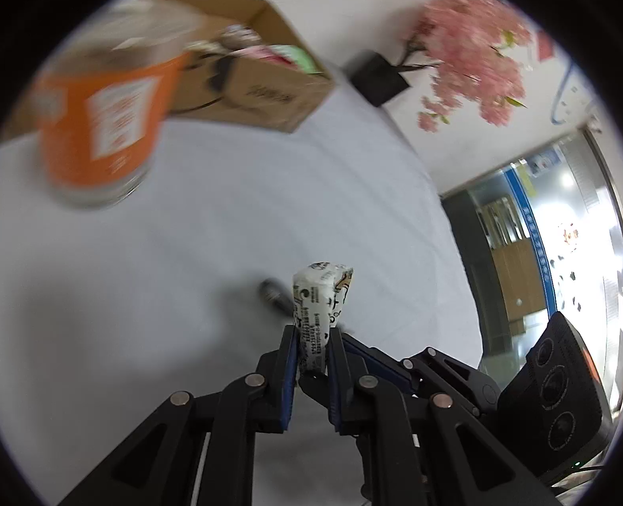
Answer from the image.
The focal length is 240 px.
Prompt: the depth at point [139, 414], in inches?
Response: 3.4 inches

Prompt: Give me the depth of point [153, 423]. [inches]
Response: 1.9 inches

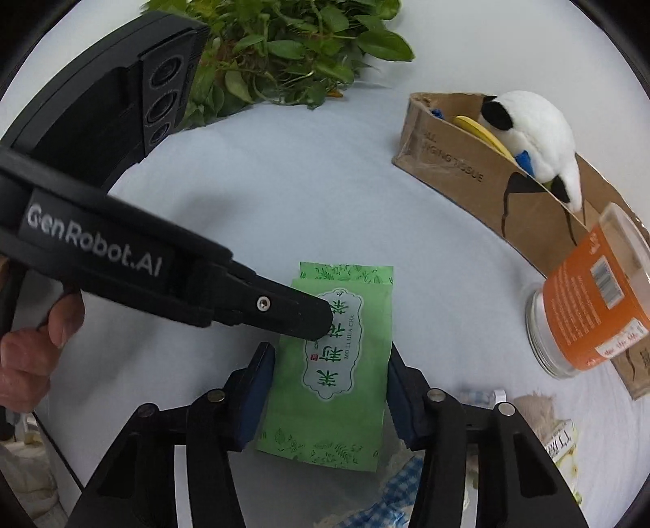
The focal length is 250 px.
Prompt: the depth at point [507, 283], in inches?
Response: 6.3 inches

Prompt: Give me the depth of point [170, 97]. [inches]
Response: 3.3 inches

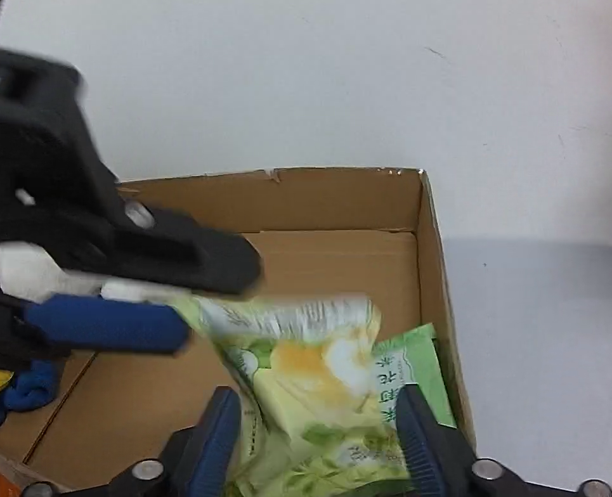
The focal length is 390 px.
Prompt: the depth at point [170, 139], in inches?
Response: 15.5 inches

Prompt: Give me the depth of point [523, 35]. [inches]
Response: 10.5 inches

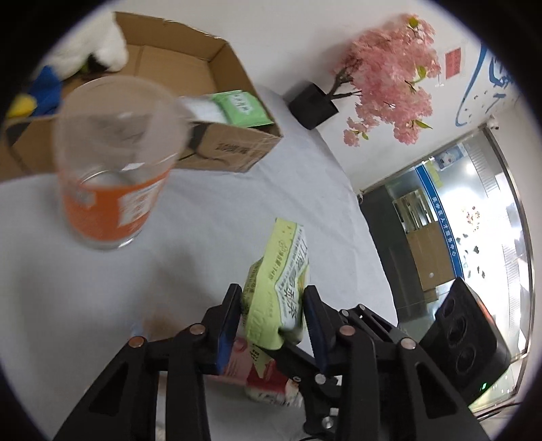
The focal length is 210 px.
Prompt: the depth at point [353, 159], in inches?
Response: 50.0 inches

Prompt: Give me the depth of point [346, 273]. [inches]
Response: 15.3 inches

